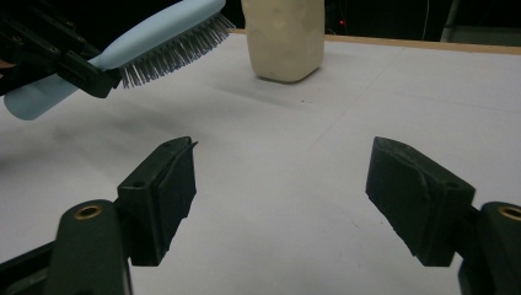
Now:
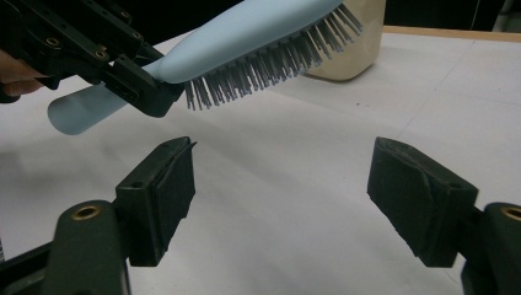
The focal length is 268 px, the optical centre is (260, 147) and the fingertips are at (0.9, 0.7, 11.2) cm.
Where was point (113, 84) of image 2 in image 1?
[64, 71]
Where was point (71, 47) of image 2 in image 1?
[31, 43]
